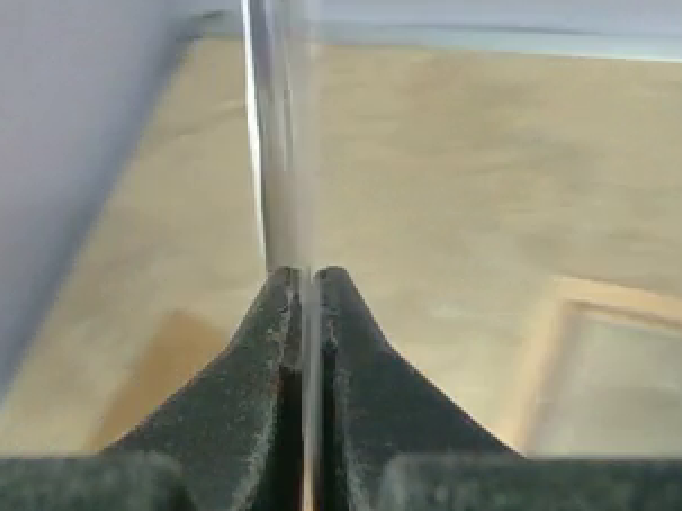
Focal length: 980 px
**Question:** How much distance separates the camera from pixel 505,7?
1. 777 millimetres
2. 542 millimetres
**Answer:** 1

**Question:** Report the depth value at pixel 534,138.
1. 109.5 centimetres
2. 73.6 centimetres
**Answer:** 2

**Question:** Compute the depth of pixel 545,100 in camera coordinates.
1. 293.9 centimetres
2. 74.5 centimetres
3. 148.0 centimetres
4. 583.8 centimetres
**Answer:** 2

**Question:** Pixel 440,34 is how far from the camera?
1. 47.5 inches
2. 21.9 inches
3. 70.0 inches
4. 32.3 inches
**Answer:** 4

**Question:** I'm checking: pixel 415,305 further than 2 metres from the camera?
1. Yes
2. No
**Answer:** 2

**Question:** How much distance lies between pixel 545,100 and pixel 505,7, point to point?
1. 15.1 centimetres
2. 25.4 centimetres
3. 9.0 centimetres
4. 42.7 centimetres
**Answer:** 3

